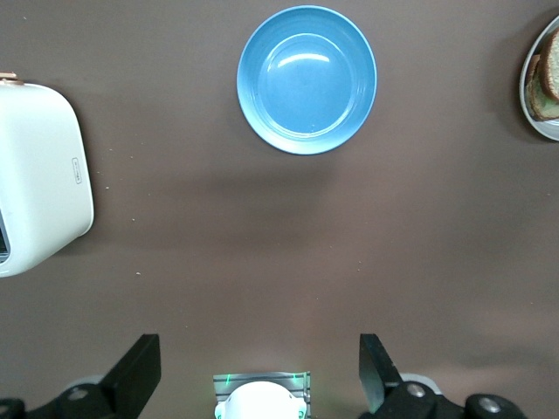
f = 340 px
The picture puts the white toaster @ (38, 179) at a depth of 40.7cm.
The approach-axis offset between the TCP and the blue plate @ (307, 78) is 34.9cm.
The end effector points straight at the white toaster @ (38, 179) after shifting 28.6cm left and 8.2cm up.
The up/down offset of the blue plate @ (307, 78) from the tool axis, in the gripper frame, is 22.8cm up.
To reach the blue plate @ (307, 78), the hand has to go right.
